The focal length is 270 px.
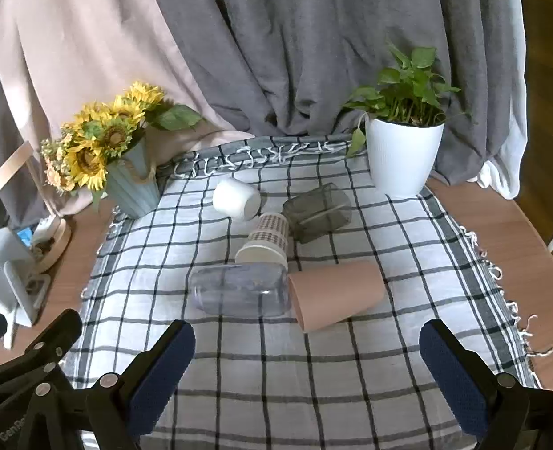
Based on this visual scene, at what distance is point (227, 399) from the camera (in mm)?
276

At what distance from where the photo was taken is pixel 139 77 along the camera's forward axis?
0.48 meters

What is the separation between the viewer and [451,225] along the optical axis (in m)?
0.39

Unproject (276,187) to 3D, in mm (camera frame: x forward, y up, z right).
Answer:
(548, 74, 0)

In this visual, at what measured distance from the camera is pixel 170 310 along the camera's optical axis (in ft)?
1.25

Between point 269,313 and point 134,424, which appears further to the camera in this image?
point 269,313

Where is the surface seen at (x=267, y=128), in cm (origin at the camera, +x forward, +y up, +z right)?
(59.3, 21.7, -2.4)

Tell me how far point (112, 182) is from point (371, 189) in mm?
511

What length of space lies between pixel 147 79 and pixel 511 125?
750 mm

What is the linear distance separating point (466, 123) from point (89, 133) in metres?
0.67

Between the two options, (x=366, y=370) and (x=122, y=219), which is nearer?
(x=366, y=370)

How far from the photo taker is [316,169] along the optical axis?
0.57 metres

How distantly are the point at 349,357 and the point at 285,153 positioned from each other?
45.0cm

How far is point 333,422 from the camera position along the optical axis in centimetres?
23.8

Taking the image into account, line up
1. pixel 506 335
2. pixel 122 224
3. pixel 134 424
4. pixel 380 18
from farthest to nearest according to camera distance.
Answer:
pixel 122 224 → pixel 380 18 → pixel 506 335 → pixel 134 424

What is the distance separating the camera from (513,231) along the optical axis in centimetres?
36.9

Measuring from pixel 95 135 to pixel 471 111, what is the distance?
646mm

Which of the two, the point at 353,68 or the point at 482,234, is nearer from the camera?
the point at 482,234

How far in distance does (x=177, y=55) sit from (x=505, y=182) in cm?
77.7

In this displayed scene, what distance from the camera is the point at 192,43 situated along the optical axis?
445mm

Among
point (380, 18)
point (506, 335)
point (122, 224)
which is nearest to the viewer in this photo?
point (506, 335)

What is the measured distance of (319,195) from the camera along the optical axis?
426mm

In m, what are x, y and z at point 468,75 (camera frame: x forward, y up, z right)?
(0.329, 0.265, 0.314)
